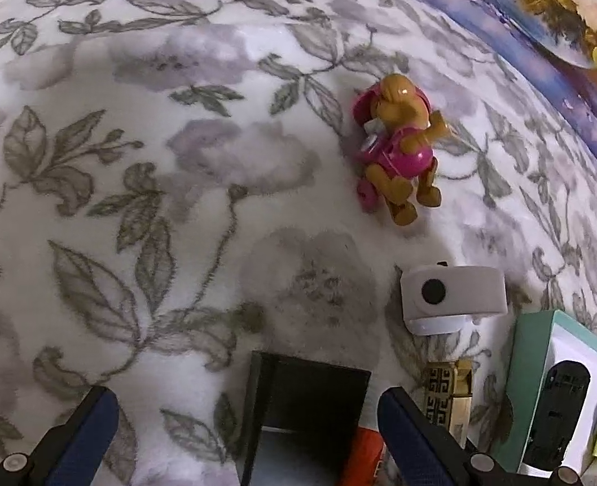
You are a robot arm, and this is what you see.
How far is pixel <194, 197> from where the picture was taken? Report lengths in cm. About 15.0cm.
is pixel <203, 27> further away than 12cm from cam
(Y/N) Y.
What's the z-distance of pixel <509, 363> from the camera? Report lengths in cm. About 17.7cm.
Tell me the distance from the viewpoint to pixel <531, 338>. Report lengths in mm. About 166mm.
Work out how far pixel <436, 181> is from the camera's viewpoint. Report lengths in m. About 0.194m.
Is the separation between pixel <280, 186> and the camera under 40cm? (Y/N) Y.
